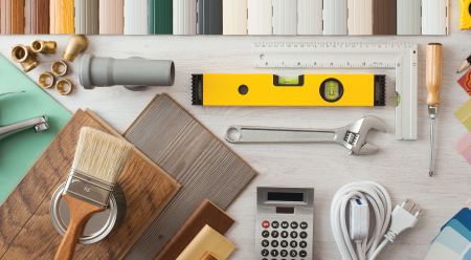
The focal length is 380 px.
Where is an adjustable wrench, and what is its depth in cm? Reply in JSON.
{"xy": [337, 134], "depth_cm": 48.8}
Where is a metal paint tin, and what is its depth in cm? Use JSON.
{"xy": [95, 220], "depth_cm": 43.7}
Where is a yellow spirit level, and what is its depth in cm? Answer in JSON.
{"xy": [288, 90], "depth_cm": 48.5}
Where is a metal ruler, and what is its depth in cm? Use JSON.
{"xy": [352, 61], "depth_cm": 48.8}
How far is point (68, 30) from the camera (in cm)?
49.4
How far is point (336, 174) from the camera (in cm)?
49.3
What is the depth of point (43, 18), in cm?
49.4
